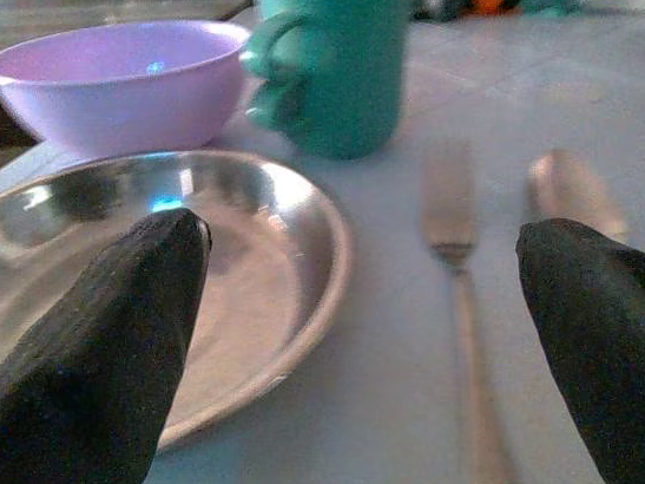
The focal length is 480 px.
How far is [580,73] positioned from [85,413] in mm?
427

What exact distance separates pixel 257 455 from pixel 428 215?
13.0cm

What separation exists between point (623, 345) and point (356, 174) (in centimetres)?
19.7

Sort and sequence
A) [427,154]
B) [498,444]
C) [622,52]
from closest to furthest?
[498,444]
[427,154]
[622,52]

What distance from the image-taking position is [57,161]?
0.287 m

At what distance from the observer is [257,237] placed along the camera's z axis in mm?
199

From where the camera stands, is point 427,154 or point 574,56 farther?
point 574,56

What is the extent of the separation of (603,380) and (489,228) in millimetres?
147

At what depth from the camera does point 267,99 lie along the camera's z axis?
0.217 meters

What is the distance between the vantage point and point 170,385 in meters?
0.079

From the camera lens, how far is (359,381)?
5.94 inches

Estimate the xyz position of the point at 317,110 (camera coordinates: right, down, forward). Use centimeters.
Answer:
(-0.2, -6.7, 23.9)

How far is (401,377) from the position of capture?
15.1 cm

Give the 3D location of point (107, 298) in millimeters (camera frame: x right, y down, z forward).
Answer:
(-30, 8, 66)

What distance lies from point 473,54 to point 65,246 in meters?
0.378

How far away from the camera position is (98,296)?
0.219 ft

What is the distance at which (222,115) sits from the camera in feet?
0.851

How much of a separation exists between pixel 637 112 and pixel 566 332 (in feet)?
0.990

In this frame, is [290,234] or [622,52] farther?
[622,52]

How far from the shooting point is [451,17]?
52.9cm

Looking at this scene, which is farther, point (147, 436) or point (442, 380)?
point (442, 380)

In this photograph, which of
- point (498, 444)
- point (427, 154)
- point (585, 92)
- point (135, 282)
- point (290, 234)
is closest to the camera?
point (135, 282)

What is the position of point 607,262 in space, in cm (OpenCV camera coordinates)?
(4.5, 0.3, 7.4)
